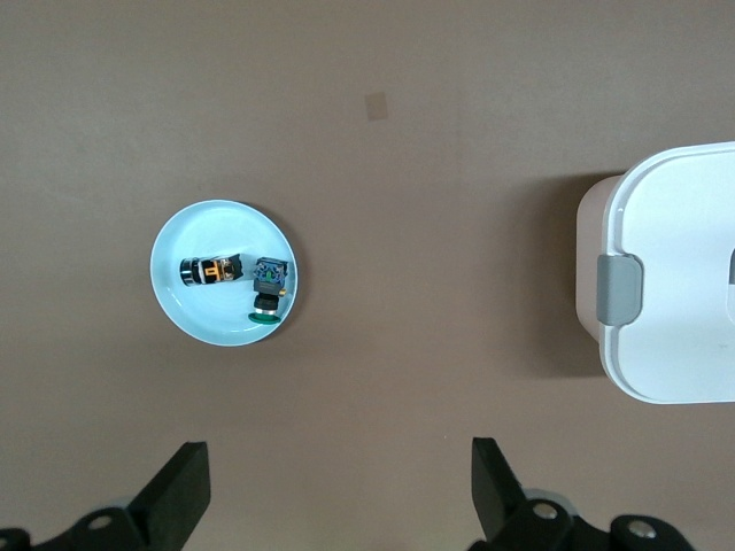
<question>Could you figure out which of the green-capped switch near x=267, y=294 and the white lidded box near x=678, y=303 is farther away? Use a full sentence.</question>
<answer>Between the green-capped switch near x=267, y=294 and the white lidded box near x=678, y=303, the one lying at greater depth is the green-capped switch.</answer>
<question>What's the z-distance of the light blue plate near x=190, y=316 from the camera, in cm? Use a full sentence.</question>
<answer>The light blue plate near x=190, y=316 appears at a camera distance of 57.3 cm.</answer>
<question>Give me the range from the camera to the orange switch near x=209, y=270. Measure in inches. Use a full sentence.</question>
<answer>The orange switch near x=209, y=270 sits 20.8 in from the camera.</answer>
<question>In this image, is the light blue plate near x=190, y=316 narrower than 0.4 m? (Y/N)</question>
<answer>Y</answer>
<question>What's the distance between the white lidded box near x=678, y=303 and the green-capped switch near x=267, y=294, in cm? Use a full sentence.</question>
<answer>The distance from the white lidded box near x=678, y=303 to the green-capped switch near x=267, y=294 is 42.7 cm.</answer>
